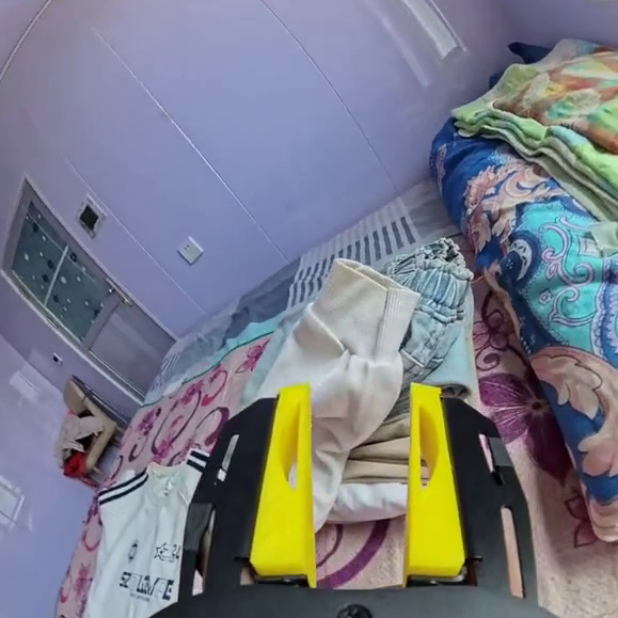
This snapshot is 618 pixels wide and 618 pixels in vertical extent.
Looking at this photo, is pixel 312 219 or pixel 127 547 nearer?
pixel 127 547

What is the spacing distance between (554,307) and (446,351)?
136mm

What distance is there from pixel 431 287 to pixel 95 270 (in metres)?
2.06

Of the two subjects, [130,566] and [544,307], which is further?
[130,566]

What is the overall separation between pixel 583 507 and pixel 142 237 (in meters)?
1.92

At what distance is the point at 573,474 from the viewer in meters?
0.20

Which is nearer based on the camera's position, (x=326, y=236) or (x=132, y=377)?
(x=326, y=236)

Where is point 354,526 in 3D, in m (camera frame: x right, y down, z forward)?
(0.050, 0.265, 0.302)

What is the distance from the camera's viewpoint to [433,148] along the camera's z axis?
3.040 feet

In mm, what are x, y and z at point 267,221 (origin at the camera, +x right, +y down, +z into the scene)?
(-198, -413, 1428)

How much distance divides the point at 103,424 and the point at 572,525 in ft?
10.06

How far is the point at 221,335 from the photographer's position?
1.30 metres

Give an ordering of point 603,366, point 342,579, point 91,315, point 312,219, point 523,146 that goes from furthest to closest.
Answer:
point 91,315 > point 312,219 > point 523,146 > point 342,579 > point 603,366

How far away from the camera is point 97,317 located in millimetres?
1933

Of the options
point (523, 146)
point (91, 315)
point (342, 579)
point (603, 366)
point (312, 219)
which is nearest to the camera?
point (603, 366)

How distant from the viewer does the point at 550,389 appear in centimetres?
24.4

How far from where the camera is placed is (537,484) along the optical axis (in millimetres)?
220

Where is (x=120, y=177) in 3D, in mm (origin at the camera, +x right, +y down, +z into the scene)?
(-970, -719, 1382)

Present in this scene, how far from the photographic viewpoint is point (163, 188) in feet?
4.61

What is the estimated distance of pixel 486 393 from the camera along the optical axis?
344 millimetres

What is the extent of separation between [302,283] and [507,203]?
0.78 metres

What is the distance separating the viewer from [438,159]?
0.86 metres

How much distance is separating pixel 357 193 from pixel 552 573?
136.6 centimetres
